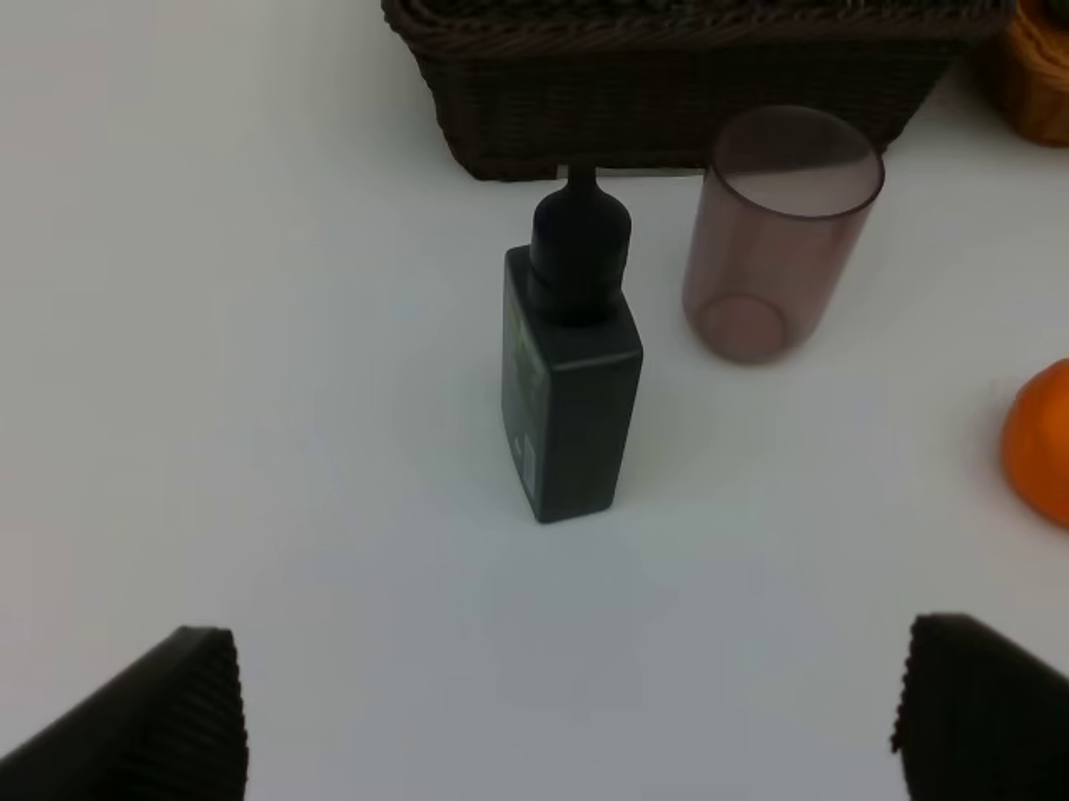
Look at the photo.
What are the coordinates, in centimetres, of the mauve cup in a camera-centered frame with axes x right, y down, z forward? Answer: (10.1, -8.9, 41.4)
